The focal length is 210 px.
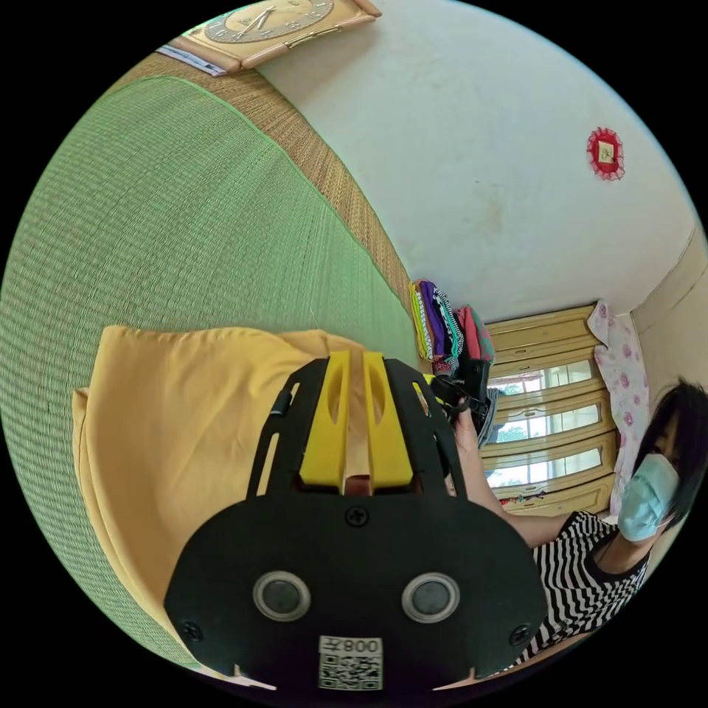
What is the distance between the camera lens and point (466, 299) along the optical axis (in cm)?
99.8

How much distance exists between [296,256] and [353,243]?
0.634ft

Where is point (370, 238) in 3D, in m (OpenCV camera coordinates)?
(0.033, -0.296, 0.461)

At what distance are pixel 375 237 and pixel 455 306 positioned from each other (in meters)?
0.765

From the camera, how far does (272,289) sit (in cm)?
18.7

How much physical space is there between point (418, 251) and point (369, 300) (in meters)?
0.458

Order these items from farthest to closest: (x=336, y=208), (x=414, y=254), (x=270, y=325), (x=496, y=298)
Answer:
(x=496, y=298)
(x=414, y=254)
(x=336, y=208)
(x=270, y=325)

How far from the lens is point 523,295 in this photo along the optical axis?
909mm

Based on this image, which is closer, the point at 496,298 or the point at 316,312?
the point at 316,312

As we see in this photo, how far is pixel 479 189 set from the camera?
41.7 cm

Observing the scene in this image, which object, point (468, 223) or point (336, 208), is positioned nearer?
point (336, 208)

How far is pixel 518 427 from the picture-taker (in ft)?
3.378

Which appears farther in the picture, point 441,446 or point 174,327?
point 174,327

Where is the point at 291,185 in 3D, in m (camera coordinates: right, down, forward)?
(-0.091, -0.240, 0.219)

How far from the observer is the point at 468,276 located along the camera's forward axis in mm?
812

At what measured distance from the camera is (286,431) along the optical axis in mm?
75

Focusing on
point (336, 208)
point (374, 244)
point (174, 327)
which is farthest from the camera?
point (374, 244)

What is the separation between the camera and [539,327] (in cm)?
105.8

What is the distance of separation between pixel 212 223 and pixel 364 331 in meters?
0.275

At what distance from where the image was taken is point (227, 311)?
5.59 inches

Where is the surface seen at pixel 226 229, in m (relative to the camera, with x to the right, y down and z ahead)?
(-0.115, -0.114, 0.139)

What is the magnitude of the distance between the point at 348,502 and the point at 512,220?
2.819 ft

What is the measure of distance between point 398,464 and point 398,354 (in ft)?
1.533
